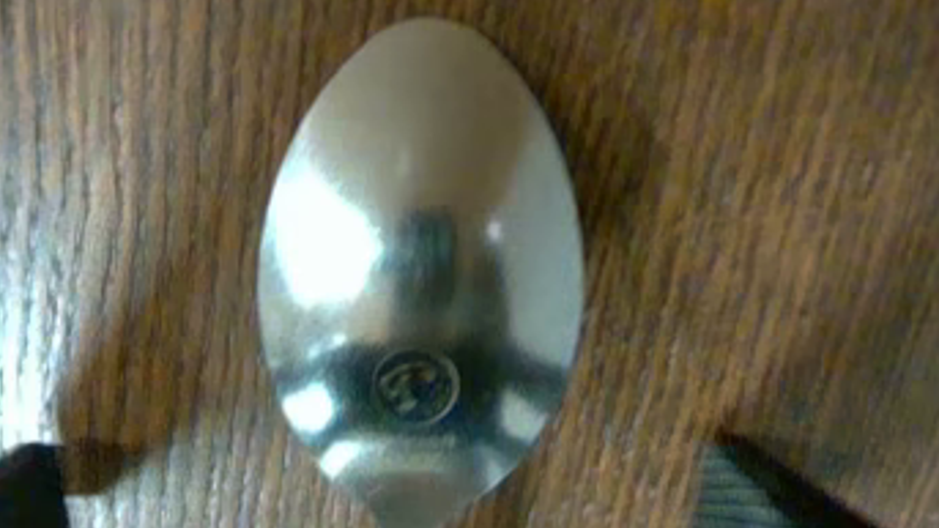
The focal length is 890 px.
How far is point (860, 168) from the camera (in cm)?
8.2
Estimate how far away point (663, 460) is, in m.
0.097
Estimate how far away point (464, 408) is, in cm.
7.6
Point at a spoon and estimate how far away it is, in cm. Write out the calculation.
Location: (420, 253)
Edges: (264, 341), (576, 341)
Span in the image = 576 - 264 = 312 px
True span ≈ 2.7 cm
Depth = focal length * true span / span in the image = 890 * 2.7 / 312 = 7.7 cm
